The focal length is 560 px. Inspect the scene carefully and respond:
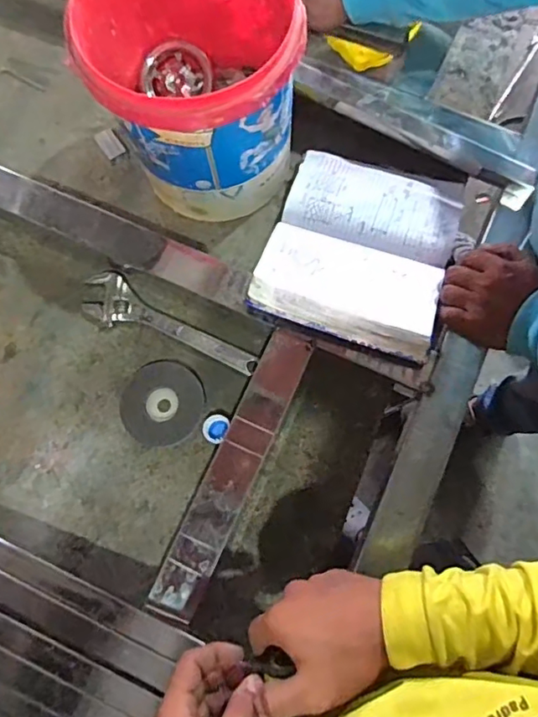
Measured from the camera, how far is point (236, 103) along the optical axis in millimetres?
507

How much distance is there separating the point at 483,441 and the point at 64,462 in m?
1.061

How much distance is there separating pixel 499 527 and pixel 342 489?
2.904 feet

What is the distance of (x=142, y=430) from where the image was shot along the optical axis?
0.665 meters

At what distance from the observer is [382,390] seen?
667 mm

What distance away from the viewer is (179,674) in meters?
0.443

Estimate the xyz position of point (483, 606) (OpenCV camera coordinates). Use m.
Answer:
(0.145, 0.167, 0.380)

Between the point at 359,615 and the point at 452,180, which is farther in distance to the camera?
the point at 452,180

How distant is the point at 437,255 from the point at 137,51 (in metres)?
0.432

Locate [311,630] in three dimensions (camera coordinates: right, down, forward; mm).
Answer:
(31, 197, 414)

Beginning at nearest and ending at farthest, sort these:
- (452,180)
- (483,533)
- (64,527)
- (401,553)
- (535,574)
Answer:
1. (535,574)
2. (401,553)
3. (64,527)
4. (452,180)
5. (483,533)

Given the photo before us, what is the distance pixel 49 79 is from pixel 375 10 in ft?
1.530

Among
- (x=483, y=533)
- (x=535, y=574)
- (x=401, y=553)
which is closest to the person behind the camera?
(x=535, y=574)

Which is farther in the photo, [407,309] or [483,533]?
[483,533]

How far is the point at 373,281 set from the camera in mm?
647

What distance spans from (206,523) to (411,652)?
26.5cm

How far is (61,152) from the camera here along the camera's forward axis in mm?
757

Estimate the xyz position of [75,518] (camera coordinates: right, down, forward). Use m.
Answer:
(-0.221, 0.181, 0.652)

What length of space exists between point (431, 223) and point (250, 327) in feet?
0.850

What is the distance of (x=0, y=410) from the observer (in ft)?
2.250

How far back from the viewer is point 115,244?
680 millimetres

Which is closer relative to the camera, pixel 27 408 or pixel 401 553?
pixel 401 553

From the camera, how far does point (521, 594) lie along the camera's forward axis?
0.383 m
